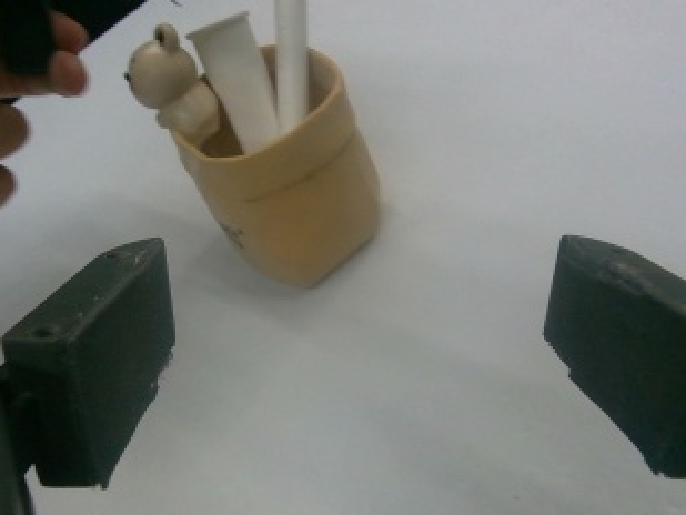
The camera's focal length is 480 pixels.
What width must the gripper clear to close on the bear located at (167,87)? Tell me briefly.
A grasp on the bear located at (167,87) requires a jaw opening of about 23 mm.
